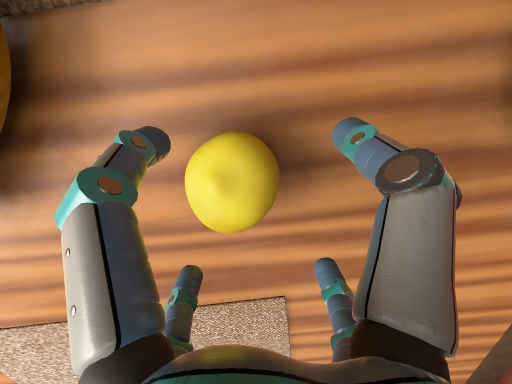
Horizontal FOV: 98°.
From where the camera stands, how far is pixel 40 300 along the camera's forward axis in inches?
9.94

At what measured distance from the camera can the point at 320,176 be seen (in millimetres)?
187

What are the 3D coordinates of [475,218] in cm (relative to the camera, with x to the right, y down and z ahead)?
(21.2, 2.6, 21.6)

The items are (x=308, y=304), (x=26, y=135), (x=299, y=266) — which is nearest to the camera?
(x=26, y=135)

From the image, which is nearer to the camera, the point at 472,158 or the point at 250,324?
the point at 472,158

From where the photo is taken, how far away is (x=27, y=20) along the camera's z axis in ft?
0.424

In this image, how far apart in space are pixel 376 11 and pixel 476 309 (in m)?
0.377

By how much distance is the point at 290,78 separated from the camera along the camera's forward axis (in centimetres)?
14.9

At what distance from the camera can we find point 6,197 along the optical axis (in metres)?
0.186

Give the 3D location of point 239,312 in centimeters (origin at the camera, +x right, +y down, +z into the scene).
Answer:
(-2.0, 14.7, 27.3)

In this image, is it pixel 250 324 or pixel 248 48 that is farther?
pixel 250 324

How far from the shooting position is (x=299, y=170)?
184 mm

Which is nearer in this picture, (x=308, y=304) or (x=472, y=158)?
(x=472, y=158)

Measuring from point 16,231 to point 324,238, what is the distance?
286 millimetres

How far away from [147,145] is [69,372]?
44.4 centimetres

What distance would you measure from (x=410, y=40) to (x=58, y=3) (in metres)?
0.207

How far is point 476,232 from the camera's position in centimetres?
22.6

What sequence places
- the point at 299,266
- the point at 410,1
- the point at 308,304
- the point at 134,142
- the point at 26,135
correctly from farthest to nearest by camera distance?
the point at 308,304
the point at 299,266
the point at 26,135
the point at 410,1
the point at 134,142

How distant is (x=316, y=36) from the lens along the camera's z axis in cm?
13.8

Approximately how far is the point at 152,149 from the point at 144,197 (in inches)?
4.76

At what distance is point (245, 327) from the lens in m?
0.290

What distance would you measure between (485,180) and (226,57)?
0.778 feet

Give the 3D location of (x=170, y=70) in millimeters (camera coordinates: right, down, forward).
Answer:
(-55, -78, 144)
